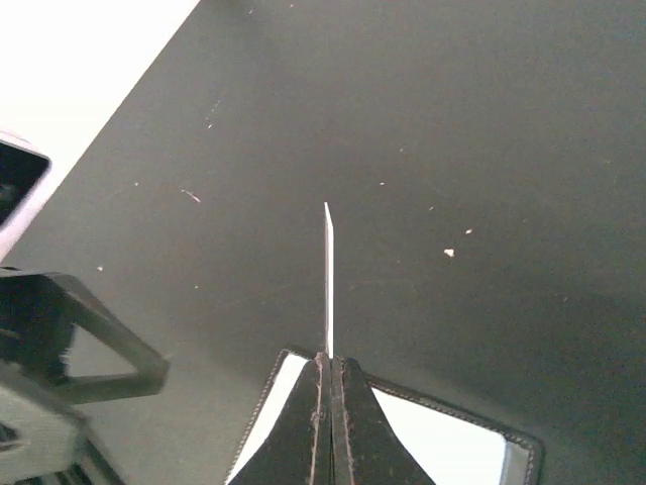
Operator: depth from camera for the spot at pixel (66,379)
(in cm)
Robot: 19.5 centimeters
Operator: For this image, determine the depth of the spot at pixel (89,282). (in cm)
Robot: 42.4 centimeters
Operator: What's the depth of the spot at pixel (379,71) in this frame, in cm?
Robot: 36.6 centimeters
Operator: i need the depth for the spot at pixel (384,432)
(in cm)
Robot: 6.1 centimeters
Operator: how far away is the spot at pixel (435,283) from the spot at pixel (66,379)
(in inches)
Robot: 8.1 inches
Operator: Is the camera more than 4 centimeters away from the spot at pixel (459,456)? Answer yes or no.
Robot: yes
